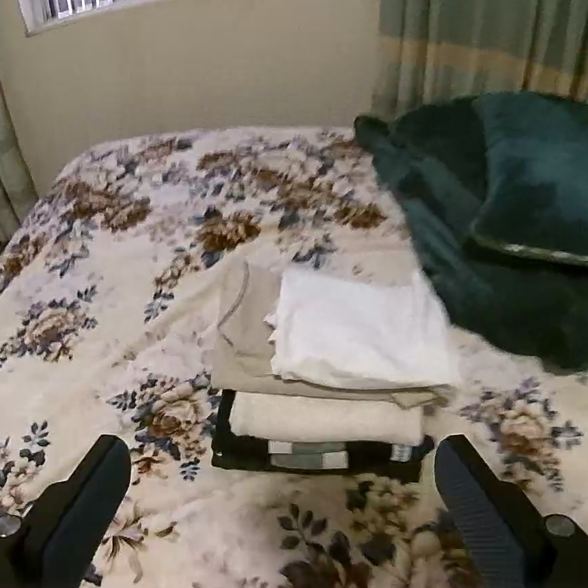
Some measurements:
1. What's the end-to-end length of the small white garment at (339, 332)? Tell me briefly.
Estimated 18.4 centimetres.
